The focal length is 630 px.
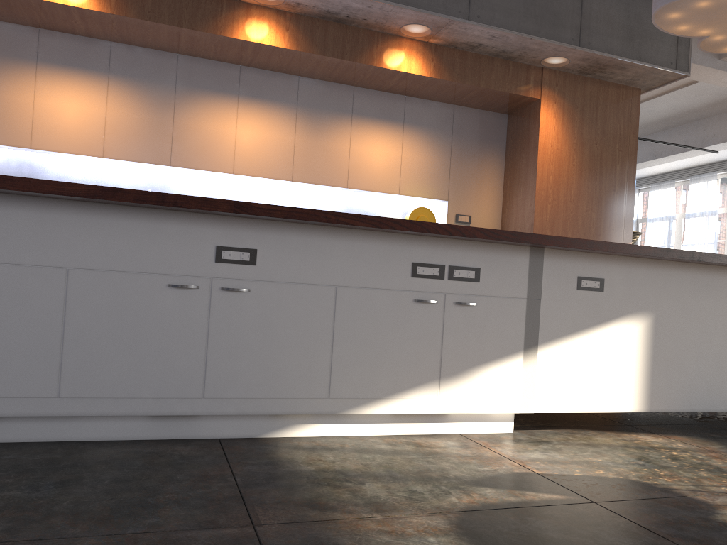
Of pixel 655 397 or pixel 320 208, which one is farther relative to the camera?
pixel 320 208

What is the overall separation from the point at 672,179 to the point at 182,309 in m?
14.6

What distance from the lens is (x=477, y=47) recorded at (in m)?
5.18

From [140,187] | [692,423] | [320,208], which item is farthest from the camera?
[320,208]

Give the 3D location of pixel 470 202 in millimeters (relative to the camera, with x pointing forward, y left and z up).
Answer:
(5893, -750, 784)

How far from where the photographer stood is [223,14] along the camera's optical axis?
15.0 feet

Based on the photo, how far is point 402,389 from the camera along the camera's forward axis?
2.81 metres

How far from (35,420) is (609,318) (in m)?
2.61

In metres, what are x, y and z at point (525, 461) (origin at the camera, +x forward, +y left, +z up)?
(2.53, -0.55, -0.71)

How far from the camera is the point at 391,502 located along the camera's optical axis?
1928 mm

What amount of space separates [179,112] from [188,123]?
0.34ft

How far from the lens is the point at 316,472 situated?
2186mm

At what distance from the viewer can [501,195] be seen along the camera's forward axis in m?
6.01

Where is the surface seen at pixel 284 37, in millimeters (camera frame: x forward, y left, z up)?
(4723, 798, 1866)

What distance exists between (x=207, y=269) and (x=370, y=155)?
3.27 metres

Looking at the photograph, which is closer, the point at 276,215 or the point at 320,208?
the point at 276,215

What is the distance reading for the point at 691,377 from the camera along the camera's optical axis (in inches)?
134

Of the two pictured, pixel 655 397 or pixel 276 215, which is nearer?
pixel 276 215

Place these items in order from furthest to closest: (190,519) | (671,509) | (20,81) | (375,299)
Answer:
(20,81)
(375,299)
(671,509)
(190,519)

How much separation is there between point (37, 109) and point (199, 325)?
10.4ft

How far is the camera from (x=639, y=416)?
3.77 m

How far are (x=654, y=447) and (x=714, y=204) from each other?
12.5m

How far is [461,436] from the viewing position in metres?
2.93
